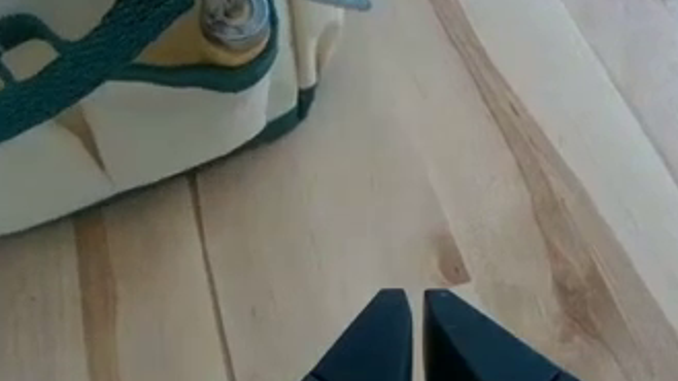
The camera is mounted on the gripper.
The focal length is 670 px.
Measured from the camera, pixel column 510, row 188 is 25 centimeters away.
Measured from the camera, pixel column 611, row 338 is 22 centimeters away.
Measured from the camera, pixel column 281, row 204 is 25 centimeters away.
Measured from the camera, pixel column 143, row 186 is 24 centimeters away.
